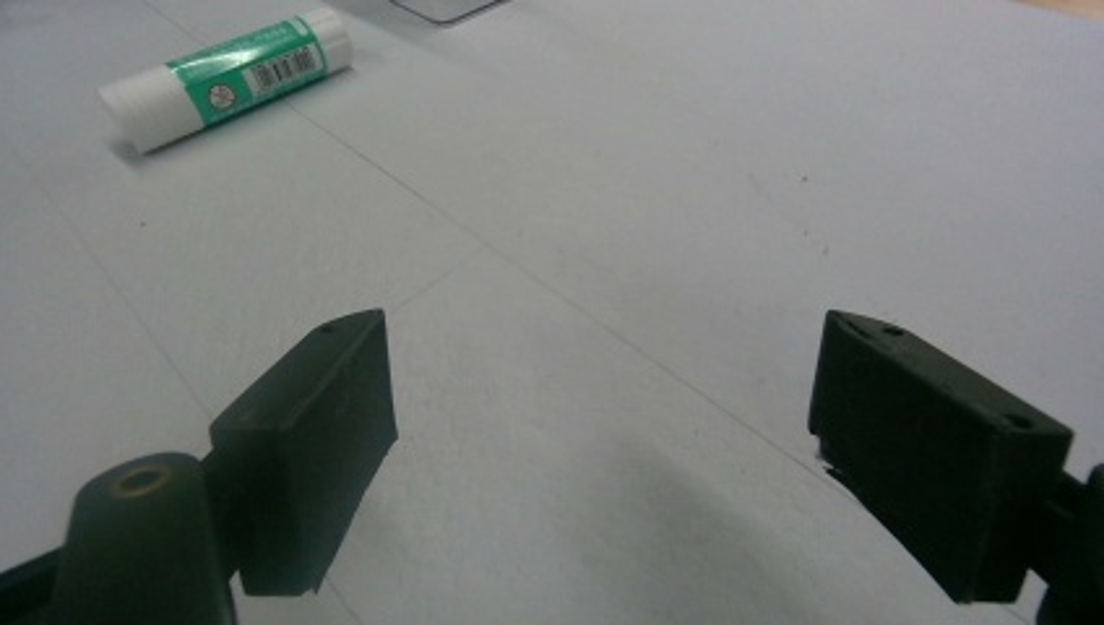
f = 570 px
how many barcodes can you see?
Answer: Just one
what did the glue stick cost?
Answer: Can't tell from a photo
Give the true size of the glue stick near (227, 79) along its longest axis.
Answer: about 0.095 m
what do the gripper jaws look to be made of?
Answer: Black plastic, by the look of it
